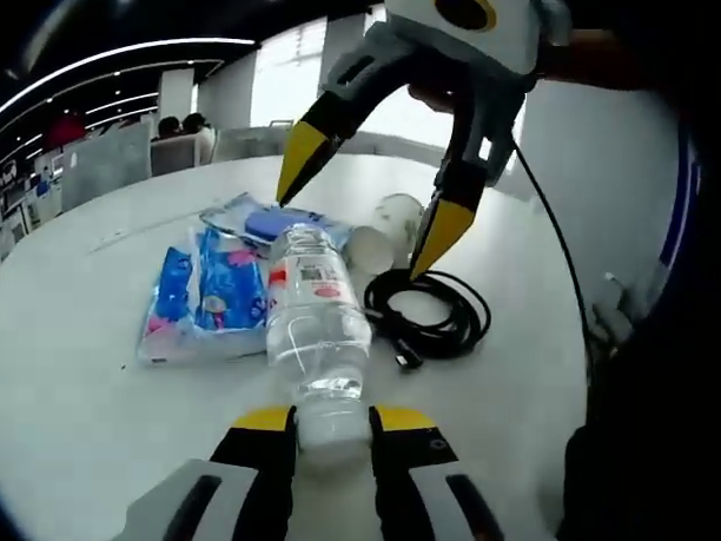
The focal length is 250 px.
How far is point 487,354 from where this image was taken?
178 mm

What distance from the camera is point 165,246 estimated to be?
0.827 ft

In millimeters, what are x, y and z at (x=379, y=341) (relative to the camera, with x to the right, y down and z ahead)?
(15, 52, 179)

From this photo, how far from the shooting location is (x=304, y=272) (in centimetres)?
14.3

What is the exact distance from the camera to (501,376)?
6.24 inches

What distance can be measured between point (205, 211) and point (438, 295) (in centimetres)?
37.4

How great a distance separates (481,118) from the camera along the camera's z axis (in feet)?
0.343

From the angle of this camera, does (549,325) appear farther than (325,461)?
Yes

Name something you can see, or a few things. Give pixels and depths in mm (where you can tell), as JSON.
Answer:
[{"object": "white round table", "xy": [73, 378]}, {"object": "blue mask pouch", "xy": [256, 219], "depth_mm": 299}, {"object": "clear water bottle", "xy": [315, 325]}, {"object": "paper cup", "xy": [385, 225], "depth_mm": 235}, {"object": "coiled black cable", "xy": [432, 314]}]

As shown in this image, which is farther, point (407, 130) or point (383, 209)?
point (407, 130)

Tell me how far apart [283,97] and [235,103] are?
1.461 metres

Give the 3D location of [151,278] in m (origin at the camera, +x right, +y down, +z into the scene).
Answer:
(-0.221, 0.004, 0.197)

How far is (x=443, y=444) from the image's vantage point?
0.065 meters

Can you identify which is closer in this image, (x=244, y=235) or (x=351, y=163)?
(x=244, y=235)

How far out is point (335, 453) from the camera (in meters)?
0.080

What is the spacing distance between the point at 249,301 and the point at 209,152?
1.927 meters

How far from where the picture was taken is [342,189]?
503mm

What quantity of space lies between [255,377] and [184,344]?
0.054 m
